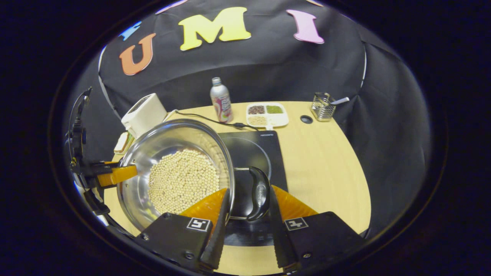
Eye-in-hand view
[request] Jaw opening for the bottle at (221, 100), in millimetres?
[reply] ~65 mm
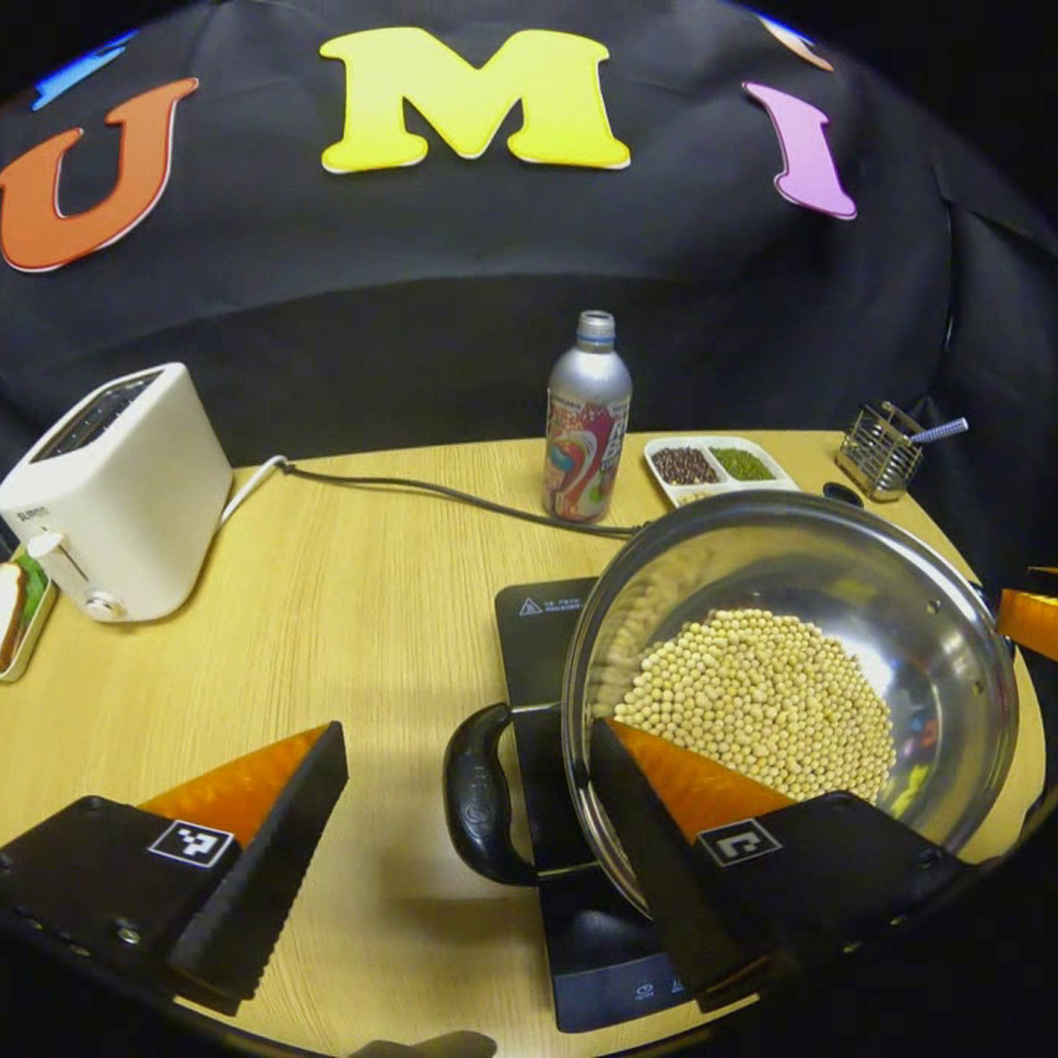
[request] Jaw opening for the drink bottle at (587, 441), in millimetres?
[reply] ~57 mm
